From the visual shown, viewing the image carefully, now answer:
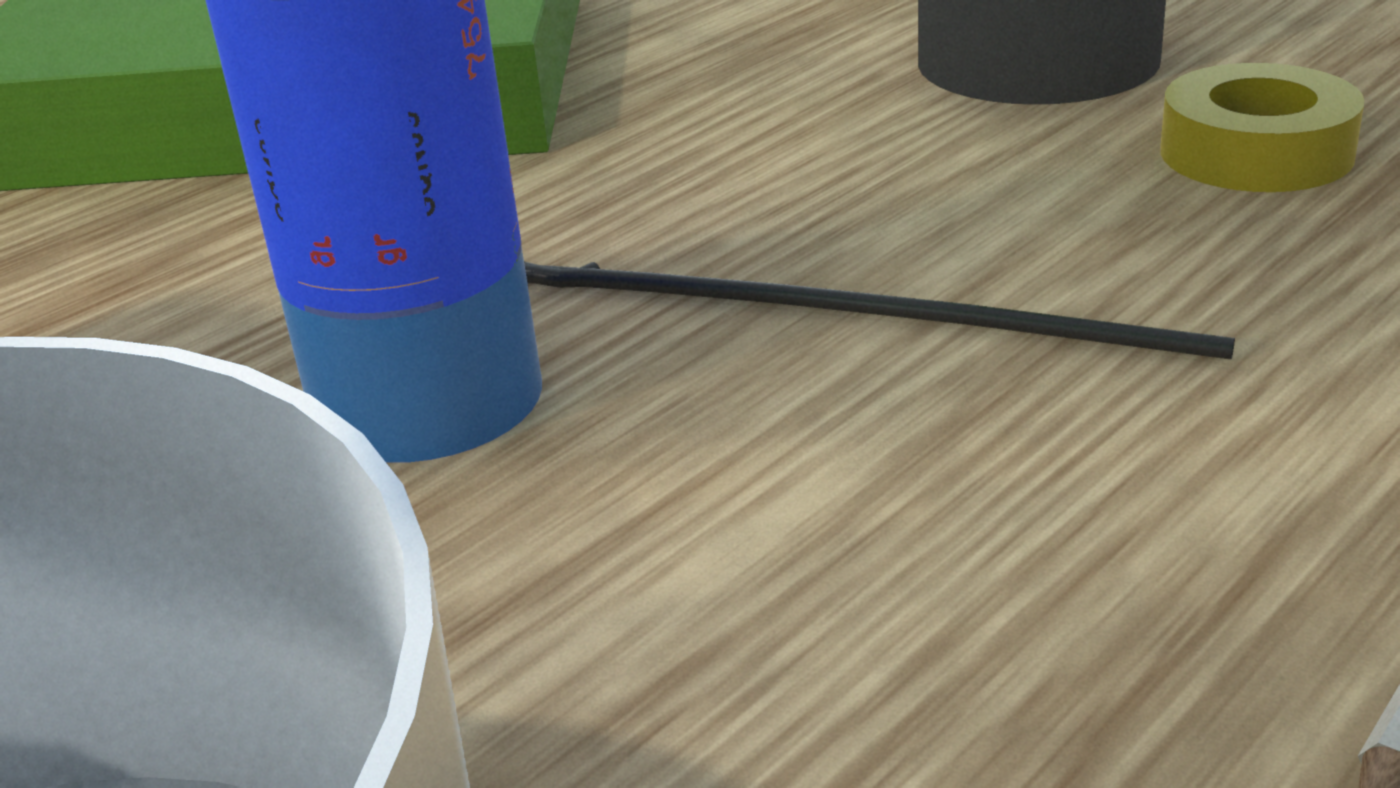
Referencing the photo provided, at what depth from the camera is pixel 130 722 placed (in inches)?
11.06

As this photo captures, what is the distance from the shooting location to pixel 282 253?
14.09 inches

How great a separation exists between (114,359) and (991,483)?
0.639ft

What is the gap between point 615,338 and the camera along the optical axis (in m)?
0.422

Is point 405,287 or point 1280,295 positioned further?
point 1280,295

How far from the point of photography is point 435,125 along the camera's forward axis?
33.9cm

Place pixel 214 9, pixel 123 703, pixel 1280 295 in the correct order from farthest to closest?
pixel 1280 295 > pixel 214 9 > pixel 123 703

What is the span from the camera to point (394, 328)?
358 millimetres

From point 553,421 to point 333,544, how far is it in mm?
161

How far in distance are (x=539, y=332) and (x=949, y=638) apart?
165 millimetres

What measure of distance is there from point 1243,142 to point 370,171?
0.265 metres

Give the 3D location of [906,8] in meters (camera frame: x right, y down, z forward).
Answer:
(0.084, -0.158, 0.635)

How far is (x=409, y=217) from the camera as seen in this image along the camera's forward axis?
1.134ft

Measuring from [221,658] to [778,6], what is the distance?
45.1 cm

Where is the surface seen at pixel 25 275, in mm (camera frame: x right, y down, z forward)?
(-210, -37, 484)

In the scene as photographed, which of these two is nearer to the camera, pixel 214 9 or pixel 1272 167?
pixel 214 9

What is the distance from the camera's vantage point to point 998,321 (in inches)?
16.03

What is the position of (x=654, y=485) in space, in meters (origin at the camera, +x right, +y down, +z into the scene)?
(-0.011, 0.021, 0.362)

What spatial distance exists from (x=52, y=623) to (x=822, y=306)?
22.2cm

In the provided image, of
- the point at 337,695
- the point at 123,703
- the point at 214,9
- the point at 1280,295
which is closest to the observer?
the point at 337,695

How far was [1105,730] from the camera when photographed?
28.5cm

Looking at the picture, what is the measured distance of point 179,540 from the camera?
255mm
